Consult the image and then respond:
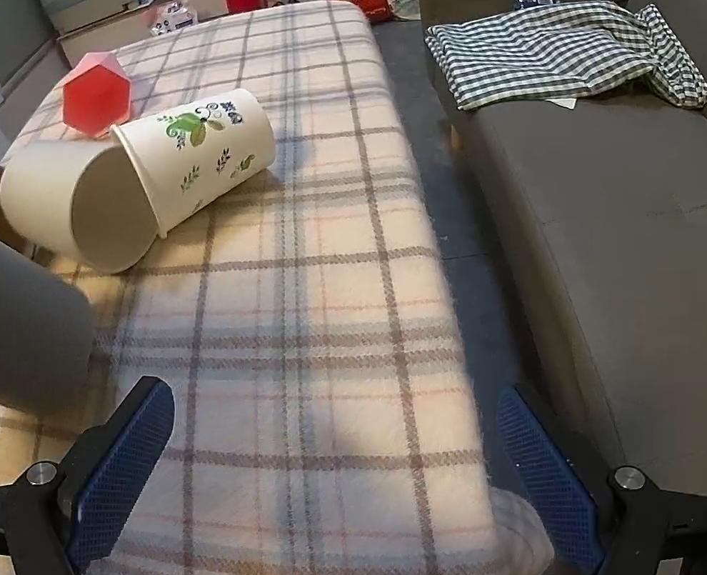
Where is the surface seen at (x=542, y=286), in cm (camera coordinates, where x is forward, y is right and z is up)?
(48.4, 22.1, 0.0)

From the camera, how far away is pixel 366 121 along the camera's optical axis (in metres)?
0.286

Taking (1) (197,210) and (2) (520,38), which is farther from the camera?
(2) (520,38)

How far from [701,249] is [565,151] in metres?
0.236

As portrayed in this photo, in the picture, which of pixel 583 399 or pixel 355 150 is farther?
pixel 583 399

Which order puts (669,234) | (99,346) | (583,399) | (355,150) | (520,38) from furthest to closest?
(520,38) > (669,234) > (583,399) > (355,150) > (99,346)

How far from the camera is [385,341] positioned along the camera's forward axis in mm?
192

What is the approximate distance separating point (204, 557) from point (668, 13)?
3.480ft

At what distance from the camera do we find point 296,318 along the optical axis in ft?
0.667

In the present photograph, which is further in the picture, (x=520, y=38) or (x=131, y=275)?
(x=520, y=38)

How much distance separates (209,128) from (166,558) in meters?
0.206

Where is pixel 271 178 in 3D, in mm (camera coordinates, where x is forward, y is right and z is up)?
(262, -51, 67)

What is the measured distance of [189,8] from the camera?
1.414m

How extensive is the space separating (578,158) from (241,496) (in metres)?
0.579

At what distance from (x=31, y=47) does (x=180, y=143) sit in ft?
6.195

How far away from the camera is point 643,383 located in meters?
0.364

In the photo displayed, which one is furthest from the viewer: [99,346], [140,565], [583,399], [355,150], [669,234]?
[669,234]

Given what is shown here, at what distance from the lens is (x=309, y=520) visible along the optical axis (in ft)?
0.495

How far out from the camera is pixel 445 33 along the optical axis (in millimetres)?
729

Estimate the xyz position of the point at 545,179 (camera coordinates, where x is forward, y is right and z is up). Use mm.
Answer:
(524, 252, 137)

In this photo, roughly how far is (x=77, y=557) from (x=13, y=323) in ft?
0.393

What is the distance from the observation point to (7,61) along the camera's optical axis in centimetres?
114.3

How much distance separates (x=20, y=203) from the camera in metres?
0.193
